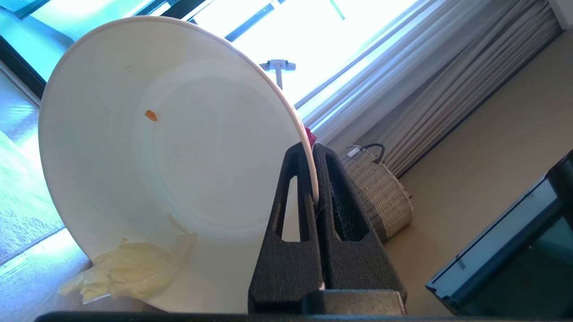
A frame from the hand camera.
Q: In this picture, how far from the camera is the wicker basket @ (x=381, y=192) in m? Roughly is fine. Return JSON.
A: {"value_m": 1.2}
Q: Which of the spot at (x=476, y=143) and the spot at (x=419, y=258) is at the front, depth-wise? Return JSON.
A: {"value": "spot at (x=419, y=258)"}
Q: Let me know the depth of the spot at (x=398, y=39). Use m. Roughly is fine. Return JSON.
A: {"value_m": 1.7}
Q: which is deeper the spot at (x=511, y=57) or the spot at (x=16, y=138)
Return JSON.
A: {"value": "spot at (x=511, y=57)"}
